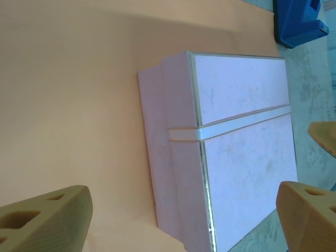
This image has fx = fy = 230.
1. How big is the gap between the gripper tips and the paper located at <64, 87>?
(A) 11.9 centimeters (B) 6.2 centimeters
A
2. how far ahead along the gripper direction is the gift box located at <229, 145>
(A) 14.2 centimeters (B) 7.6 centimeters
B
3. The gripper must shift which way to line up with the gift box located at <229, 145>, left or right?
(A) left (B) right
B
